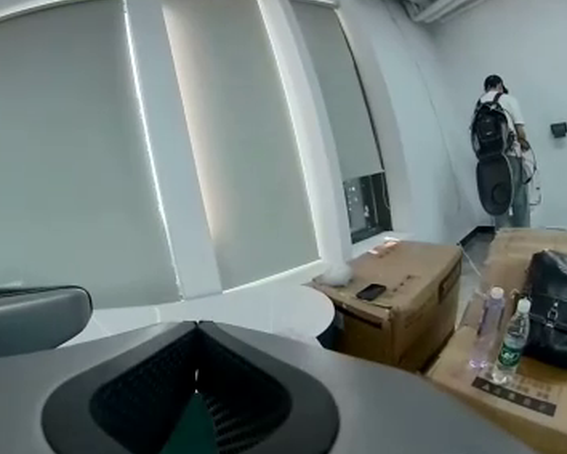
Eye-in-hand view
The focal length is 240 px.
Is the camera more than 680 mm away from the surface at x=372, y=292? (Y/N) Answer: Y
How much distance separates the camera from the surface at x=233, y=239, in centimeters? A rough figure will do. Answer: ~144 cm
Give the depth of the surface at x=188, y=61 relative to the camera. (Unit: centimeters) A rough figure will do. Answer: ~121 cm
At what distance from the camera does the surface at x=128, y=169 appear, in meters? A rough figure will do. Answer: ~1.09 m
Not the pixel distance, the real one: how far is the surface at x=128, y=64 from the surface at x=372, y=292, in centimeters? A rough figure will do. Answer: ~172 cm
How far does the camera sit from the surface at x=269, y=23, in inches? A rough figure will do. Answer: ~57 in
